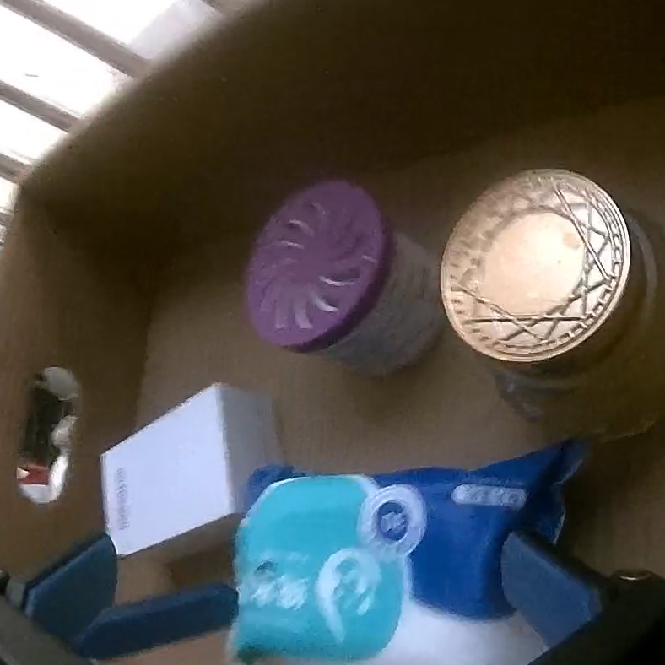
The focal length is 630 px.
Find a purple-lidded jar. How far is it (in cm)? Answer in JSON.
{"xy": [336, 284], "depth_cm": 21.8}
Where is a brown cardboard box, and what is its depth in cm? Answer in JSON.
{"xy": [612, 14], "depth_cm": 16.2}
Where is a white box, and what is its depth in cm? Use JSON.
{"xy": [176, 479], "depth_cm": 28.0}
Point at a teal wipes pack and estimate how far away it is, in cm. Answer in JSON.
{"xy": [368, 582], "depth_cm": 17.1}
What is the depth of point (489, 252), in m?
0.160
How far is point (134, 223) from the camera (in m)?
0.342
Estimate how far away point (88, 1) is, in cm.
44.3
